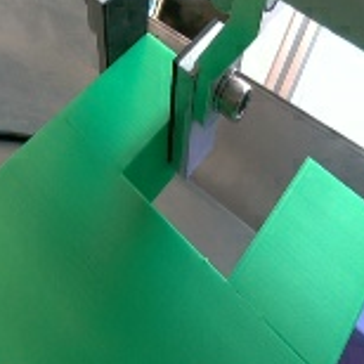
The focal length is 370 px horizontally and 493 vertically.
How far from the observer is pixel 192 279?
0.101 meters

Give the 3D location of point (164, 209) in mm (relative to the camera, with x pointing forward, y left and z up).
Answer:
(410, 20, -23)

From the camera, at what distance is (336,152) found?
535 mm

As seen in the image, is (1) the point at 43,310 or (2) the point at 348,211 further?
(2) the point at 348,211

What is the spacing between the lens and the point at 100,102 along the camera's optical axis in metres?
0.128

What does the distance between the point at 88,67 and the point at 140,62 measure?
354mm

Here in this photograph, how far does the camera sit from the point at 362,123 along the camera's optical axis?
63.6cm

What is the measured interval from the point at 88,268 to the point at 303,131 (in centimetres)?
49.7

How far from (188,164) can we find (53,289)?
0.062m

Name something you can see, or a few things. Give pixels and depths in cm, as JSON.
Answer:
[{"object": "green block", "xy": [147, 308], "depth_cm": 9.6}]

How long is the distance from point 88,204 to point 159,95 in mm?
42

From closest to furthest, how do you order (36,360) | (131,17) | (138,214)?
(36,360) → (138,214) → (131,17)

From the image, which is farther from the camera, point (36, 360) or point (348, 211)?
point (348, 211)

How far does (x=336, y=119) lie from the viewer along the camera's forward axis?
64.6cm

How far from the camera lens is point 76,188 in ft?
0.363

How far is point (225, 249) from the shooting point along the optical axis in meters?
0.416

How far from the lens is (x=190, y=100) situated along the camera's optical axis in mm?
116

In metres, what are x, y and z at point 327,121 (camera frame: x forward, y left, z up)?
(0.650, -0.240, 0.075)
